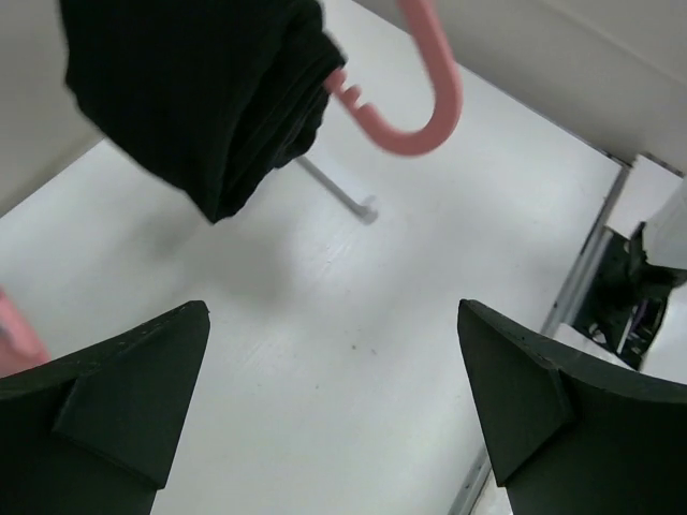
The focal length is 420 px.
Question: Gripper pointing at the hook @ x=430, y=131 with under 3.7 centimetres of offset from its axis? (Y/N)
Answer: N.

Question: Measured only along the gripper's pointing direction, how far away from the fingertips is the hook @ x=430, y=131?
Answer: 6.0 inches.

